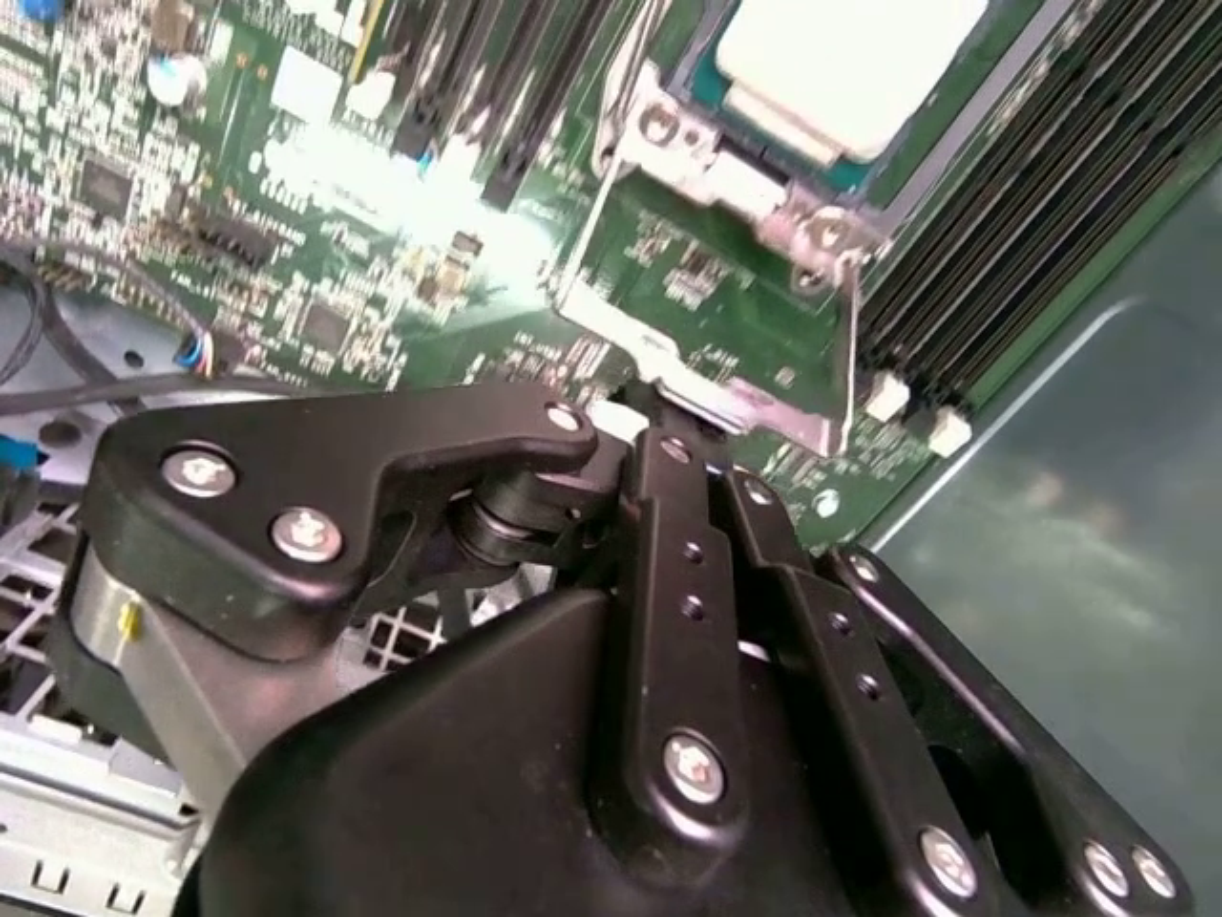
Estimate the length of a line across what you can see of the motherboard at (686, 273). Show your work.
True span ~ 26.7 cm
Edge pixels: (44, 273), (1106, 273)
Span in the image = 1106 - 44 = 1062 px
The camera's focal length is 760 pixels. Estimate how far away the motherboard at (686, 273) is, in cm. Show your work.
Depth = focal length * true span / span in the image = 760 * 26.7 / 1062 = 19.1 cm
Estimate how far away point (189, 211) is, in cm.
18.4
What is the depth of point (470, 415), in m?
0.107
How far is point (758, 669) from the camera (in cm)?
9.5
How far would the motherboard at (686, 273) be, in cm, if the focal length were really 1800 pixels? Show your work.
Depth = focal length * true span / span in the image = 1800 * 26.7 / 1062 = 45.3 cm
